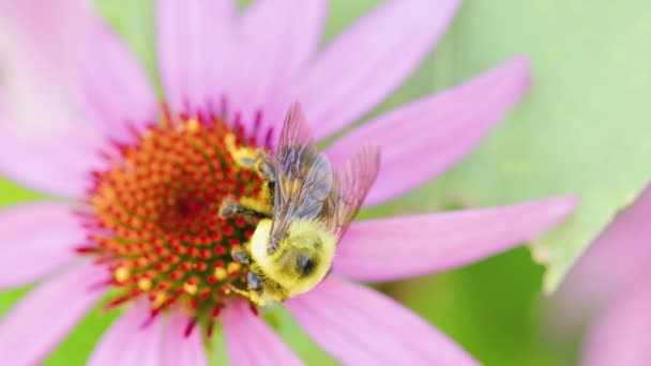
Need the bumblebee's length. Round it.
About 2 centimetres
How far does the bumblebee lie from the point of view of this shot? Round it.
About 11 centimetres
